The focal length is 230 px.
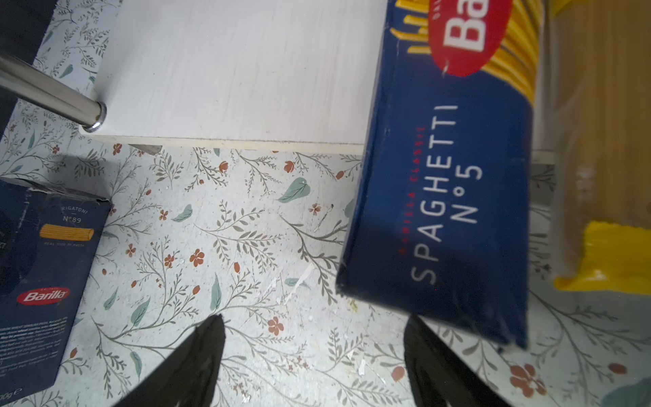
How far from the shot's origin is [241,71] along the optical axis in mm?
184

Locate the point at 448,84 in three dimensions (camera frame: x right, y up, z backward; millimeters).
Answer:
(57, 45, -97)

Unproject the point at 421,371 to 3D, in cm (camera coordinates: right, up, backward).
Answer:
(4.0, -6.0, -8.4)

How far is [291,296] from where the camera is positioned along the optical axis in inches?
7.90

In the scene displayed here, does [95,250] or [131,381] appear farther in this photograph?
[95,250]

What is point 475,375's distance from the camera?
0.064m

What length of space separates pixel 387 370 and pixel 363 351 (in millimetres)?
20

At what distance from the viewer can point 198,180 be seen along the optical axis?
256mm

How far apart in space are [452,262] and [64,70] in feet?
1.957

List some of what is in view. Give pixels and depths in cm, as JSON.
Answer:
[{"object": "long spaghetti box", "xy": [443, 197], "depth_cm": 8.8}]

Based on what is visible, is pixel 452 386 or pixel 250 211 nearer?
pixel 452 386

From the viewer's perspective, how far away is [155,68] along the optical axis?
215 mm

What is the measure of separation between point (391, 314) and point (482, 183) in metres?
0.129

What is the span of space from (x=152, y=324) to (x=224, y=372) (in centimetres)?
9.5

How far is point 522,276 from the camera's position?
0.252 ft

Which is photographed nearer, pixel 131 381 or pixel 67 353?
pixel 131 381

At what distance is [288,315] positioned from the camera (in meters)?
0.198

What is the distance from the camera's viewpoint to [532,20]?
9.6 centimetres
